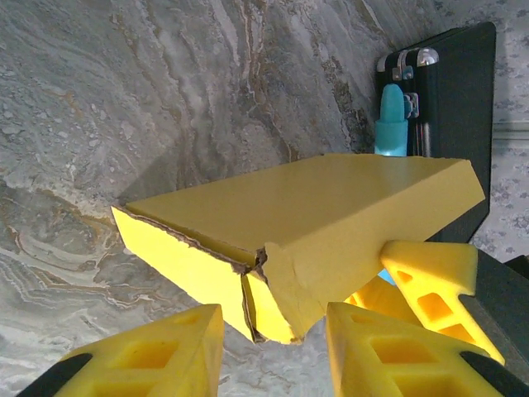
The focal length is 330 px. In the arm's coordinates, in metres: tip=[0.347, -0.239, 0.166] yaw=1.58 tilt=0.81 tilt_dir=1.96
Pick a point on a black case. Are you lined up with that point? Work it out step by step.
Black case: pixel (446, 107)
Where the gripper would land if lowered vertically: (105, 227)
Error right in the picture ≈ 0.331 m
Error up in the picture ≈ 0.087 m
Picture right, in the arm's axes = (cos(yaw), sin(yaw)) = (cos(1.58), sin(1.58)) = (-0.009, 1.000)
Picture up, in the arm's axes = (-sin(yaw), cos(yaw)) = (-1.000, -0.009)
Move = error right × picture right + error up × picture up = 0.331 × (-0.009, 1.000) + 0.087 × (-1.000, -0.009) = (-0.090, 0.330) m
Target = tip + move = (0.347, -0.239) + (-0.090, 0.330) = (0.257, 0.091) m
Length of the move = √((-0.090)² + 0.330²) = 0.342 m
Lined up (within 0.02 m)? 0.342 ≥ 0.02, so no
